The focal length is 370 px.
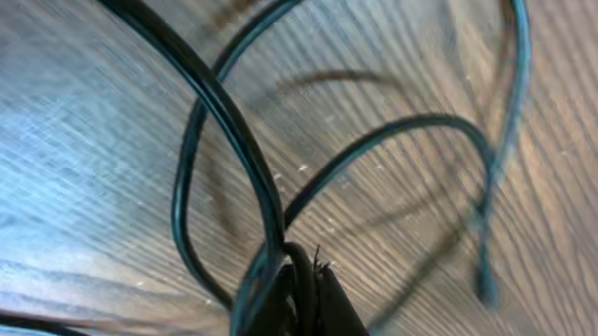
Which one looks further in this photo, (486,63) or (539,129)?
(539,129)

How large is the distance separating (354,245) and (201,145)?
9.0 cm

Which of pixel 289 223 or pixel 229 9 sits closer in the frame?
pixel 229 9

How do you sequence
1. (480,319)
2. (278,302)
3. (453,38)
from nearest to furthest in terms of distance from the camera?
1. (278,302)
2. (453,38)
3. (480,319)

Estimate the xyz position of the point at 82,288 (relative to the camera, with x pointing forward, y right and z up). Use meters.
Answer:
(0.152, -0.087, -0.048)

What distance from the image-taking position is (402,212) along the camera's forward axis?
0.574 ft

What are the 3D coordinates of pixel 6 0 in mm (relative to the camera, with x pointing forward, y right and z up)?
(96, -76, 43)

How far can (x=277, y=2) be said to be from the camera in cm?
11.2

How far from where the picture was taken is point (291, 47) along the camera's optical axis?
4.73 inches

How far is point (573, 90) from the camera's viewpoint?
6.35 inches

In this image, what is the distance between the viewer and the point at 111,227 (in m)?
0.140

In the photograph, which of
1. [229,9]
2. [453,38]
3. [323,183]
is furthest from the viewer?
[323,183]

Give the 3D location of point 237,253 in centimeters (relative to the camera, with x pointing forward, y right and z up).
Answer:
(16.3, -2.6, -3.7)

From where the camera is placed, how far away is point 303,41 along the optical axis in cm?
12.0

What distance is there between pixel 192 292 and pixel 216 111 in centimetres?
8.8

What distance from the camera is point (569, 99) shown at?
0.537 ft

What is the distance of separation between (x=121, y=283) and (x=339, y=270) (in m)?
0.098

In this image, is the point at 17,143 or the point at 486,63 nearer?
the point at 17,143

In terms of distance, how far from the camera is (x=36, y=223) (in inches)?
5.18

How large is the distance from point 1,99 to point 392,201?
14.7 cm

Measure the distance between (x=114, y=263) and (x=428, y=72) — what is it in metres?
0.144

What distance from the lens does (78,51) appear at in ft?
0.348
